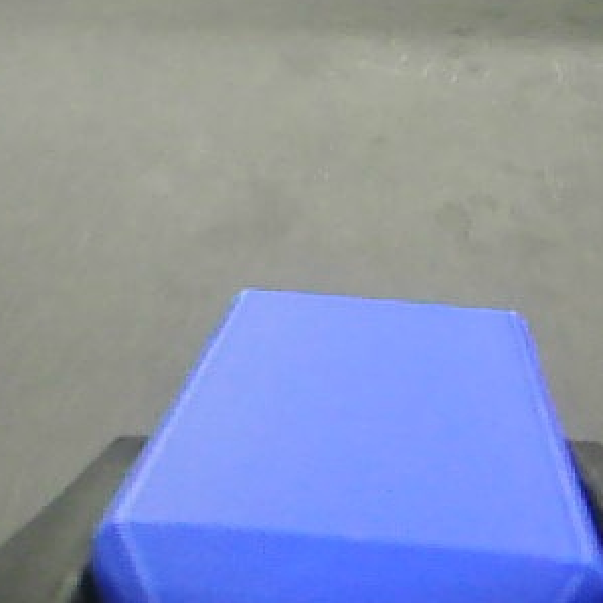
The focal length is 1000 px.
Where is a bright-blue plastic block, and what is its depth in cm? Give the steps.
Location: (347, 549)
Edge pixels: (98, 536), (595, 536)
Size in pixels = 595 - 98 = 497 px
Physical size ~ 4.6 cm
Depth = focal length * physical size / size in pixels = 1000 * 4.6 / 497 = 9.3 cm
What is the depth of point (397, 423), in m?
0.113
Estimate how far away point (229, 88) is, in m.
0.638
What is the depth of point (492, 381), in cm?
12.7
